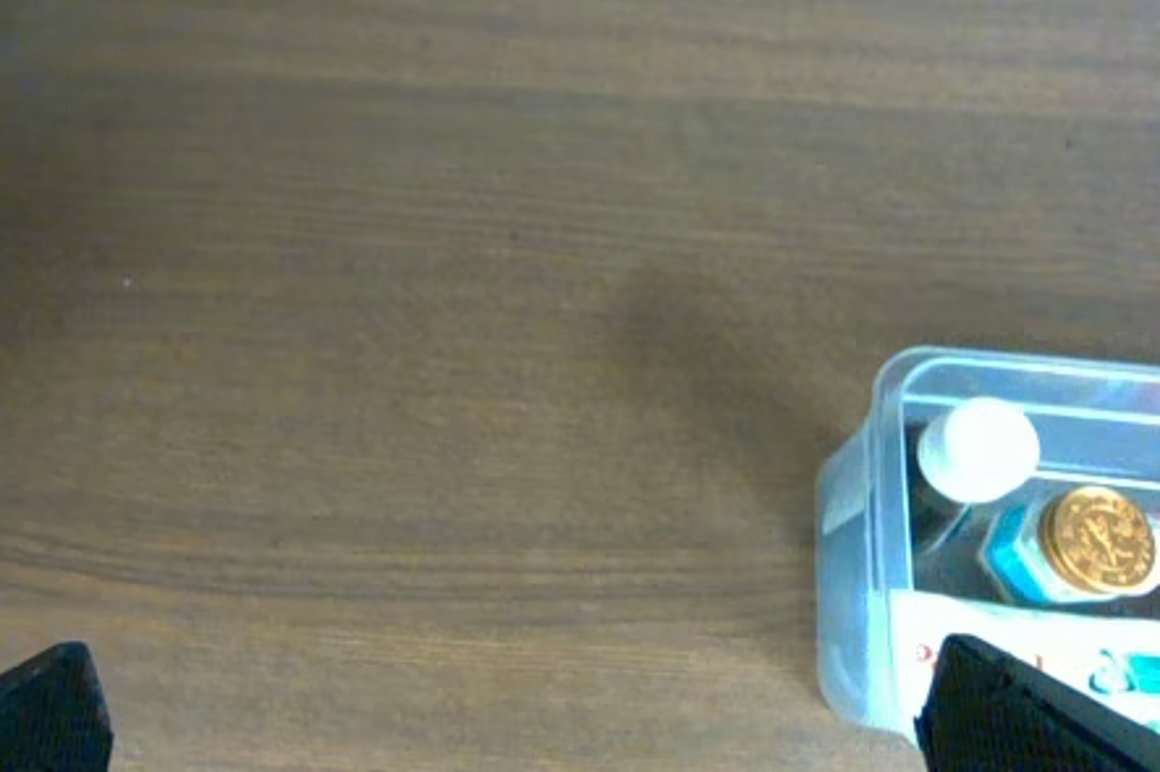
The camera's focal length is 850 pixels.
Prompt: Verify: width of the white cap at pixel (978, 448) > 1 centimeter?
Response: Yes.

